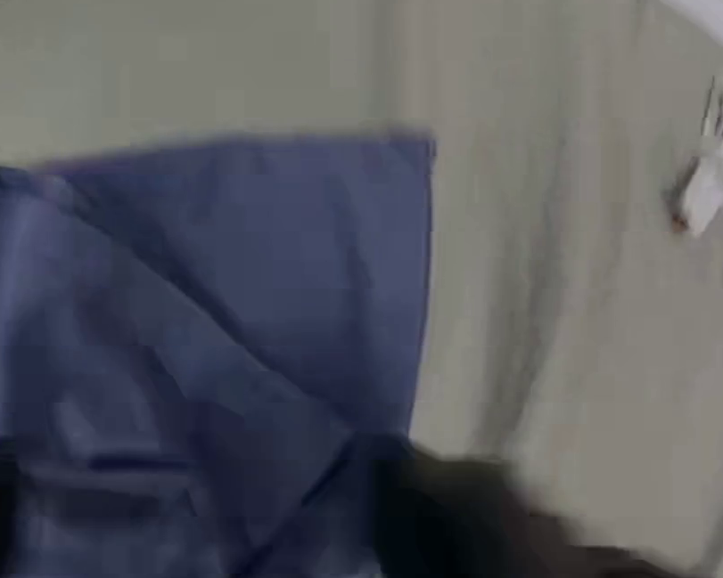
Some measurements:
- what is distance of the surface at 579,496 to the camera
Tell me briefly.
- Somewhere near 16.9 cm.
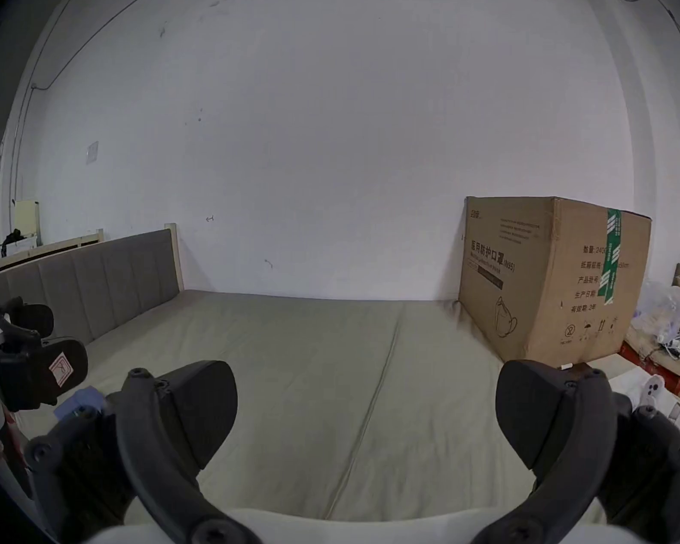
- what is distance of the surface at 517,201 to the camera
Tell me briefly.
- Somewhere near 55.7 cm.
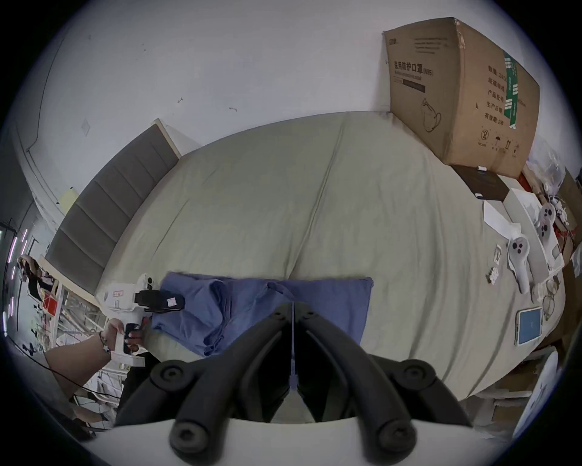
- what is distance of the surface at 233,122 to the camera
Tell me briefly.
- Somewhere near 90.7 cm.
